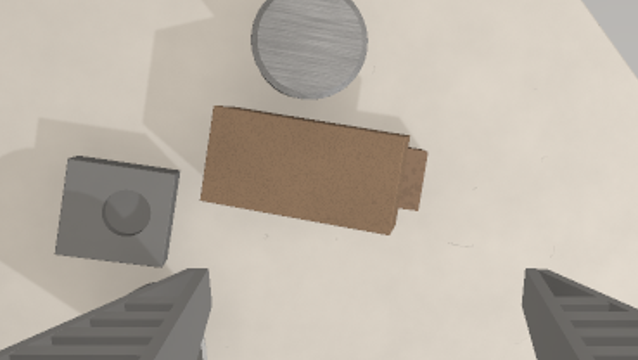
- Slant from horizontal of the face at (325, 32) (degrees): 0
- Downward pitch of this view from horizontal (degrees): 82
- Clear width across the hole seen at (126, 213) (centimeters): 3.5
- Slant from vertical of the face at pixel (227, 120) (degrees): 74
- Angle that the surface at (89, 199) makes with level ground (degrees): 0
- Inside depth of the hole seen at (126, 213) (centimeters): 1.0
